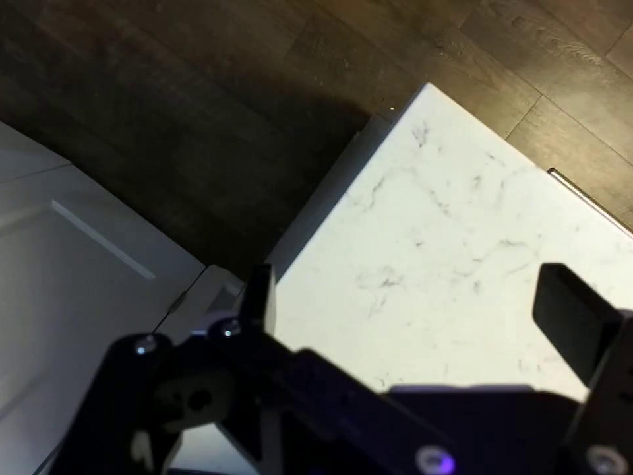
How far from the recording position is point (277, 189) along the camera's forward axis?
131.7cm

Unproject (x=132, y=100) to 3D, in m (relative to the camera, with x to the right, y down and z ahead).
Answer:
(-0.488, -0.363, 1.285)

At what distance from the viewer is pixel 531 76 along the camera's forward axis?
1.18 meters

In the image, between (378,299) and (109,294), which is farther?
(109,294)

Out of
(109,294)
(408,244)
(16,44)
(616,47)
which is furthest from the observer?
(16,44)

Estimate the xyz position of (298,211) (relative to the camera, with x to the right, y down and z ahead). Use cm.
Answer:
(-5.0, -7.1, 132.9)

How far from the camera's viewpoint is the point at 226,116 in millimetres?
1275

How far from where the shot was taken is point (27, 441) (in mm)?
654

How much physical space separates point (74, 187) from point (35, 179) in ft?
0.34

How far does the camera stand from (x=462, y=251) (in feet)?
1.32

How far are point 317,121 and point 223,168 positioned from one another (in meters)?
0.29

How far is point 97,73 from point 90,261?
0.53 metres

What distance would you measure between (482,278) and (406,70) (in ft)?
3.00

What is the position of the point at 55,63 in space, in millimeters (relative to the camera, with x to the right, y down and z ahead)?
(-685, -457, 1275)

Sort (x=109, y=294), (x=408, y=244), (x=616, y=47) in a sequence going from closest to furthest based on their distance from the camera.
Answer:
1. (x=408, y=244)
2. (x=109, y=294)
3. (x=616, y=47)

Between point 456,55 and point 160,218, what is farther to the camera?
point 160,218

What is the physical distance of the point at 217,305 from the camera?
4.068 ft

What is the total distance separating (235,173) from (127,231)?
0.32 meters

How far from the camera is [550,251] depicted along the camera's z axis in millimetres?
397

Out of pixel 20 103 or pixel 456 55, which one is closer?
pixel 456 55

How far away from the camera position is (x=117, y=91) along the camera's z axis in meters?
1.28

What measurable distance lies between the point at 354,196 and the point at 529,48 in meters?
0.99

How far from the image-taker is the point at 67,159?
1.34m
